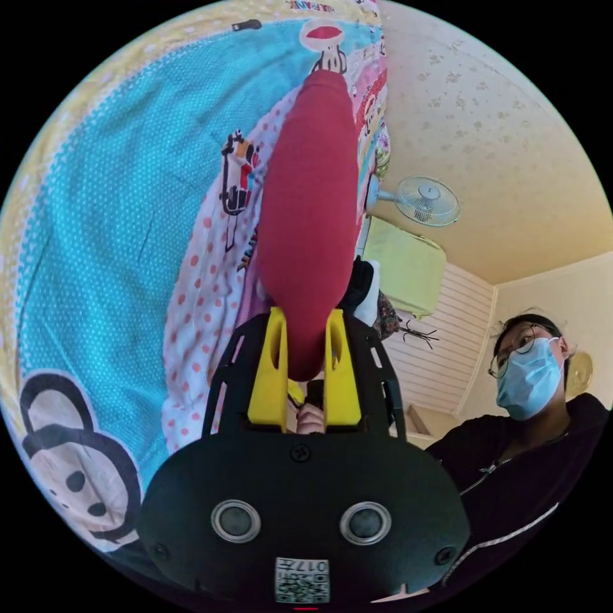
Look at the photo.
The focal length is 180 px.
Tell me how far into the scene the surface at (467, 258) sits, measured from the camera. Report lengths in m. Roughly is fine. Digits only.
2.00
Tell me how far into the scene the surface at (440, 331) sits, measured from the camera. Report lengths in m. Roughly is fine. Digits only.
2.50
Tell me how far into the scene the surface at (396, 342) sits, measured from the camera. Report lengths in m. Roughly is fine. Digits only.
2.57
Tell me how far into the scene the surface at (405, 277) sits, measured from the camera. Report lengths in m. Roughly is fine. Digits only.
2.18
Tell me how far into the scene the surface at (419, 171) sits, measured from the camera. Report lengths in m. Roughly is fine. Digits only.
1.09
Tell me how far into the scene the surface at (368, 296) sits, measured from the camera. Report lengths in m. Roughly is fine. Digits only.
0.65
